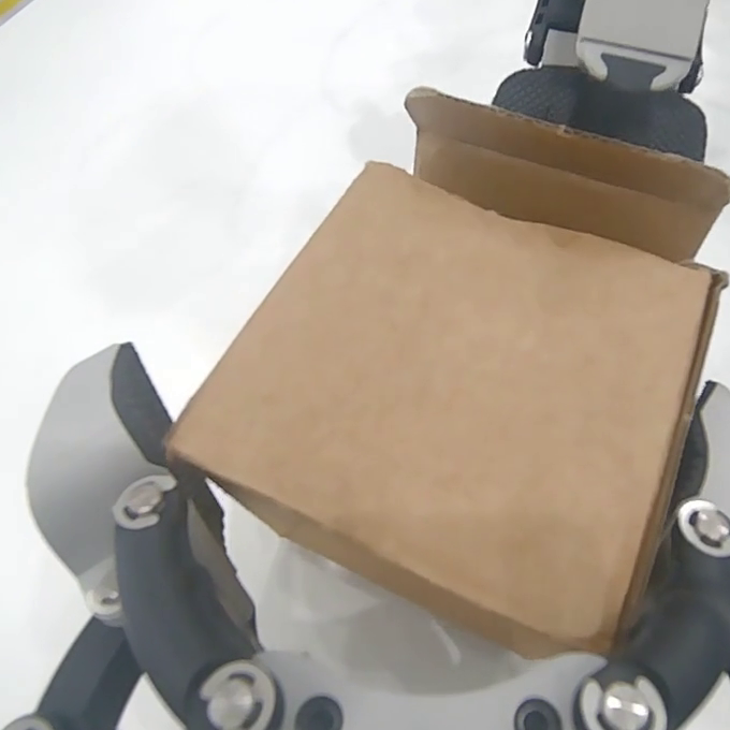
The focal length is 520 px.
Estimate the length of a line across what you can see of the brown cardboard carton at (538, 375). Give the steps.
Actual size ≈ 8.7 cm
Endpoints: (291, 265), (682, 440)
Size in the image = sqrt((682 - 291)^2 + (440 - 265)^2) = 428 px
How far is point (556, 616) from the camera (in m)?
0.078
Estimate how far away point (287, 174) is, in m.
0.242
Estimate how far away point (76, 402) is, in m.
0.095
